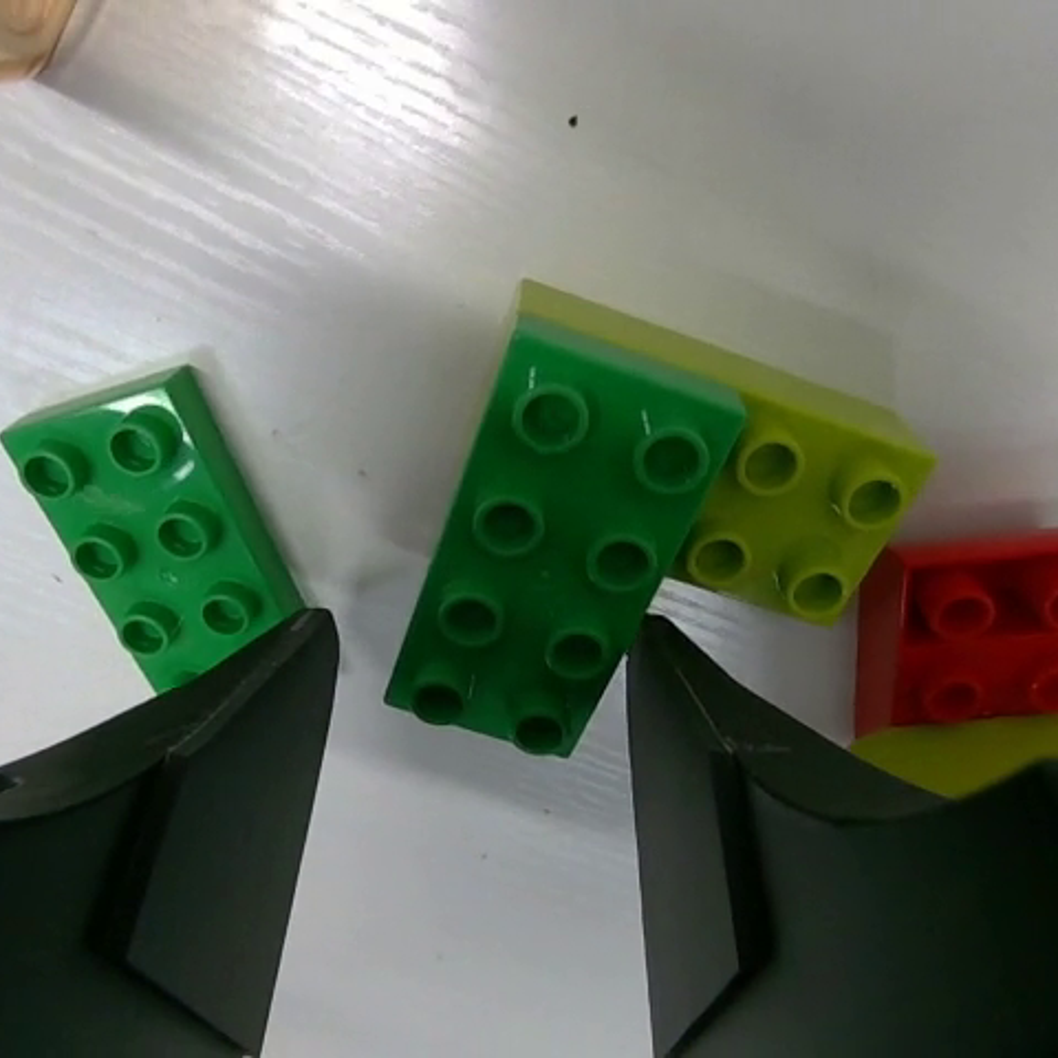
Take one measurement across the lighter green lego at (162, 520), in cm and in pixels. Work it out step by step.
Actual size ≈ 3.2 cm
Edges: (73, 565), (245, 479)
Apparent size = sqrt((245 - 73)^2 + (565 - 479)^2) = 192 px
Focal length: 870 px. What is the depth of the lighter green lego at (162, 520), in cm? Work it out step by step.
Depth = focal length * actual size / apparent size = 870 * 3.2 / 192 = 14.5 cm
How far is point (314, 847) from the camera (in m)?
0.19
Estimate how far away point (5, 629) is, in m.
0.17
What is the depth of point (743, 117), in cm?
11.9
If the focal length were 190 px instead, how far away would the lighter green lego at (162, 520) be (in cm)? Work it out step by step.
Depth = focal length * actual size / apparent size = 190 * 3.2 / 192 = 3.2 cm
